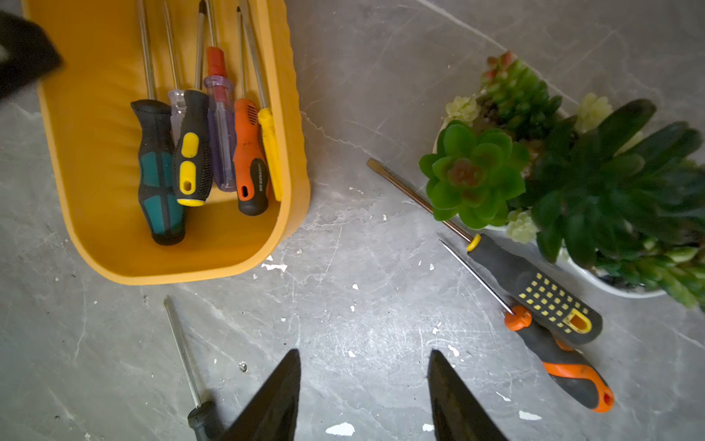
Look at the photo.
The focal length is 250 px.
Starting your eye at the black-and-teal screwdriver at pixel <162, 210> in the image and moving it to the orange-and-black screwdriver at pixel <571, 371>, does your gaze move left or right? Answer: right
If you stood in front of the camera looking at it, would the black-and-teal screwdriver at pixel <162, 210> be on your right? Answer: yes
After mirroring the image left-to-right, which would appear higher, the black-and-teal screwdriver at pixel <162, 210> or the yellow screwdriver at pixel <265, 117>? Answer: the yellow screwdriver
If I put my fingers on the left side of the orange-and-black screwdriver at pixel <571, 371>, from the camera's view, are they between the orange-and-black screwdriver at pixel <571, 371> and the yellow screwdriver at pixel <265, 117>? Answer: yes
